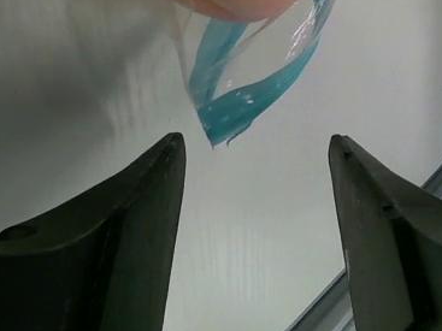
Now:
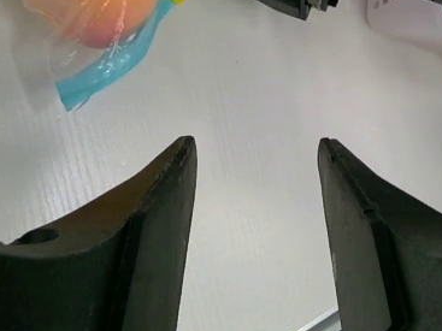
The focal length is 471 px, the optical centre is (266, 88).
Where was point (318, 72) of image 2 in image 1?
out of view
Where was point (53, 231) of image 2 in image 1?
on the gripper
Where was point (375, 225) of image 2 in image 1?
on the gripper
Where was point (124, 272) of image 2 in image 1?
on the gripper
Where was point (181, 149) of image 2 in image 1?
on the gripper
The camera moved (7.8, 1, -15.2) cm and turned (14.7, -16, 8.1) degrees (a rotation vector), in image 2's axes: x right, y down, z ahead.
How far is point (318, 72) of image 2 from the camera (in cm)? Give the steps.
Match in image 1: out of view, so can't triangulate
Estimated depth ≈ 40.1 cm
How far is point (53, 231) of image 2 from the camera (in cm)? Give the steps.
Match in image 1: it moves with the camera, so can't triangulate
Estimated depth ≈ 7.5 cm
